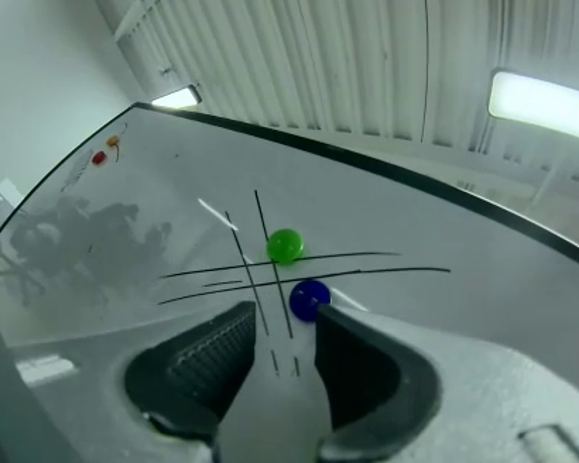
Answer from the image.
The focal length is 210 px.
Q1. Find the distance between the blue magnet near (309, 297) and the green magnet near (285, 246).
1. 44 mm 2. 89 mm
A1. 1.

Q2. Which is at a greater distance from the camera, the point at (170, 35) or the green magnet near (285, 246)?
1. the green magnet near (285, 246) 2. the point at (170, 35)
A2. 2.

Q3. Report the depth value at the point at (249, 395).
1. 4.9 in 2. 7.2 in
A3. 1.

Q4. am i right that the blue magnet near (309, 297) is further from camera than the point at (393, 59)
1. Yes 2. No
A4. 2.

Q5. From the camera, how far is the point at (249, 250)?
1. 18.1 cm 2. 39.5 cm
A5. 1.

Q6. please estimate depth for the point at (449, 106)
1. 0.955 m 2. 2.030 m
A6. 1.

